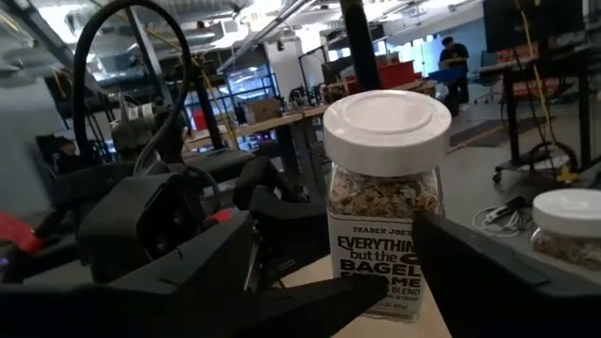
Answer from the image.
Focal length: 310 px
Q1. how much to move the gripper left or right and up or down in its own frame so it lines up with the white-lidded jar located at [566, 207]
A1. Shift 15.8 centimeters right and 3.4 centimeters down.

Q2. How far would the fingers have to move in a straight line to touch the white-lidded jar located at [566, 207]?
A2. The gap is 17.9 centimeters.

